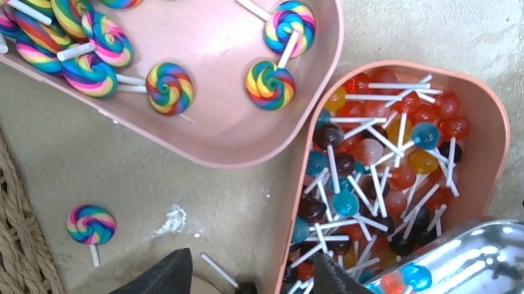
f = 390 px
As the camera sees it, on which side, left or right, is the swirl lollipop seen at (x=90, y=224) free to be touched without a sideways swipe also catching the dark lollipop seen at (x=245, y=293)? Answer: Left
Measuring distance in pixels from the image's bottom edge, which of the candies or the dark lollipop seen at (x=245, y=293) is farther? Answer: The candies
If the candies were pushed straight toward the swirl lollipop seen at (x=90, y=224), which way would it move from the camera's view, left or right? Answer: Left
If I'm looking into the lens and want the dark lollipop seen at (x=245, y=293) moved next to the candies, do I move it to my left or right? Answer: Left
